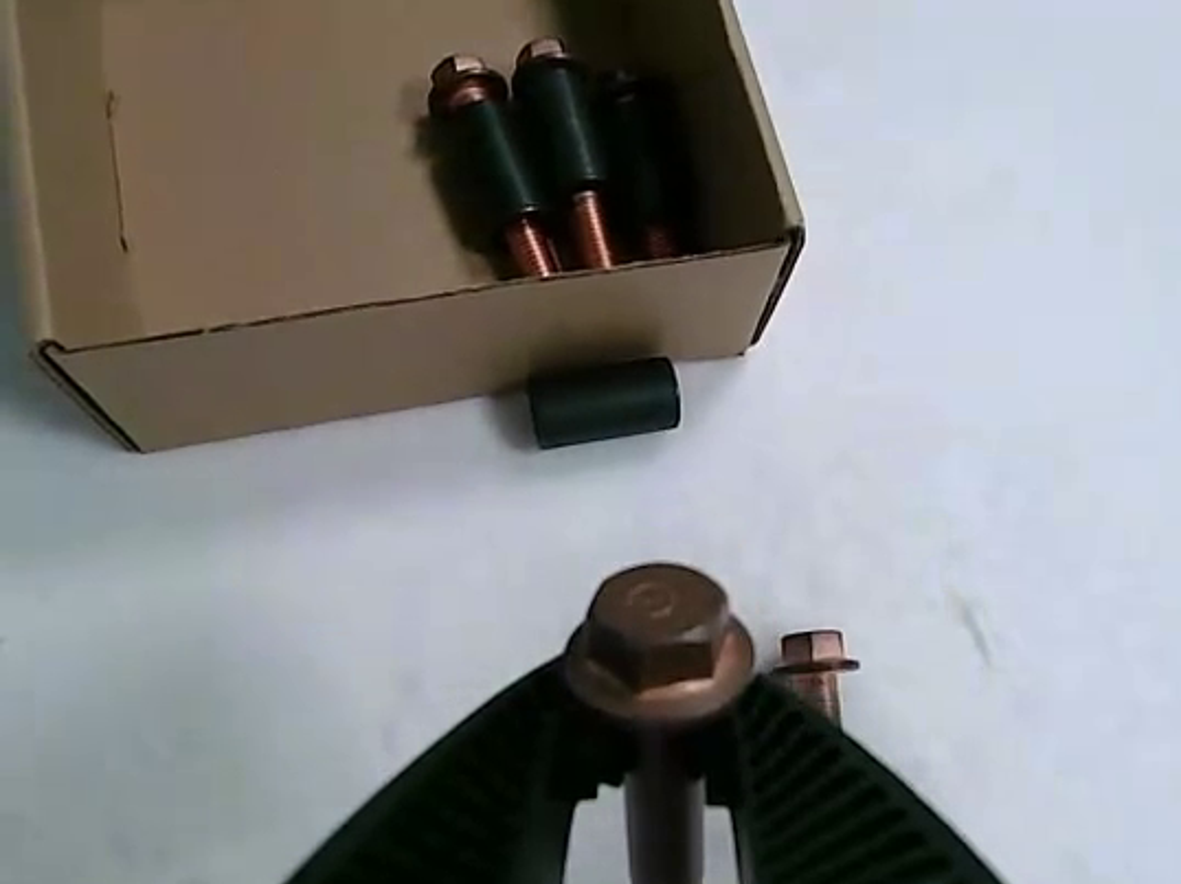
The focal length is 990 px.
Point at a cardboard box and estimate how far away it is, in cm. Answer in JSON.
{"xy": [418, 354], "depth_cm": 26.7}
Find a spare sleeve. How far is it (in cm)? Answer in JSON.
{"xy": [606, 404], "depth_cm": 28.5}
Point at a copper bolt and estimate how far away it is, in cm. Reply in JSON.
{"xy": [657, 788], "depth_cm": 12.3}
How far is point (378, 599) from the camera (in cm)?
27.2
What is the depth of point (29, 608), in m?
0.259
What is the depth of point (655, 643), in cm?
11.4
